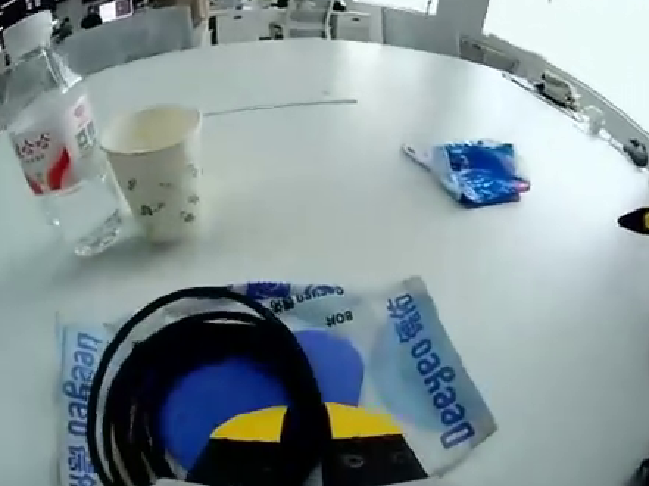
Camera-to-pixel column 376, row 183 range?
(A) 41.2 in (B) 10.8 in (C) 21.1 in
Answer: B
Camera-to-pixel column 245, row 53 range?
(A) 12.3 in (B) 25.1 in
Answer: B
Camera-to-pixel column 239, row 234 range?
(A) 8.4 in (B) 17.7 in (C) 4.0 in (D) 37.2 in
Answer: A
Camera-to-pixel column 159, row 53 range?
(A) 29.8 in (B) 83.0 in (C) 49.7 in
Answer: A
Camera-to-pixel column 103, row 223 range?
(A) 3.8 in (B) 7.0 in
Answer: B
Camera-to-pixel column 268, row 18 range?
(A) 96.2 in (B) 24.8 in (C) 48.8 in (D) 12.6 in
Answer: A
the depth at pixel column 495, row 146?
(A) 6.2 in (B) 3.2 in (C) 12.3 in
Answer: C
